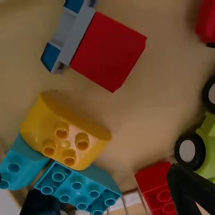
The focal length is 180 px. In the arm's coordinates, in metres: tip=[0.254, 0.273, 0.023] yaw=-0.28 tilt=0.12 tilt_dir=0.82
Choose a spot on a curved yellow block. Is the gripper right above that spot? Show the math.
Curved yellow block: pixel (63, 137)
Spot straight below the gripper: (80, 145)
Gap right in the image ≈ -0.012 m
Gap up in the image ≈ 0.006 m
Image right, in the arm's axes = (cos(yaw), sin(yaw)) = (cos(-0.28), sin(-0.28)) = (0.961, -0.276)
Image up, in the arm's axes = (-sin(yaw), cos(yaw)) = (0.276, 0.961)
Move = gap right × image right + gap up × image up = -0.012 × (0.961, -0.276) + 0.006 × (0.276, 0.961) = (-0.010, 0.009) m
Target = tip + move = (0.254, 0.273) + (-0.010, 0.009) = (0.244, 0.282) m
Length of the move = √((-0.010)² + 0.009²) = 0.013 m
Lined up (within 0.02 m)? 0.013 < 0.02, so yes
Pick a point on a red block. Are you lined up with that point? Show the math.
Red block: pixel (109, 51)
Spot straight below the gripper: (80, 145)
Gap right in the image ≈ 0.016 m
Gap up in the image ≈ 0.062 m
Image right, in the arm's axes = (cos(yaw), sin(yaw)) = (cos(-0.28), sin(-0.28)) = (0.961, -0.276)
Image up, in the arm's axes = (-sin(yaw), cos(yaw)) = (0.276, 0.961)
Move = gap right × image right + gap up × image up = 0.016 × (0.961, -0.276) + 0.062 × (0.276, 0.961) = (0.032, 0.055) m
Target = tip + move = (0.254, 0.273) + (0.032, 0.055) = (0.286, 0.328) m
Length of the move = √(0.032² + 0.055²) = 0.064 m
Lined up (within 0.02 m)? 0.064 ≥ 0.02, so no
